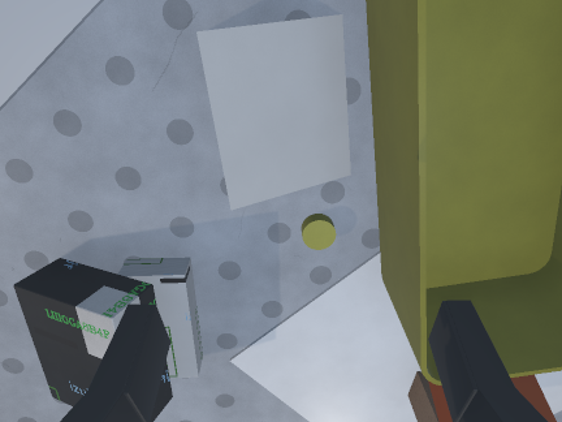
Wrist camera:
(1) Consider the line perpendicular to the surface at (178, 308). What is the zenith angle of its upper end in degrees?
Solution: 0 degrees
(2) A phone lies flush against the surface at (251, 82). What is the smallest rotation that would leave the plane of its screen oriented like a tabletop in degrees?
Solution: 23 degrees
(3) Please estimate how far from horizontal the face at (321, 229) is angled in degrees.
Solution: 1 degree
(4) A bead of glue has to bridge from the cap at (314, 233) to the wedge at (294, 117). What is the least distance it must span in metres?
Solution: 0.03 m
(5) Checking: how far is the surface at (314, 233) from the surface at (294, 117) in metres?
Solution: 0.09 m
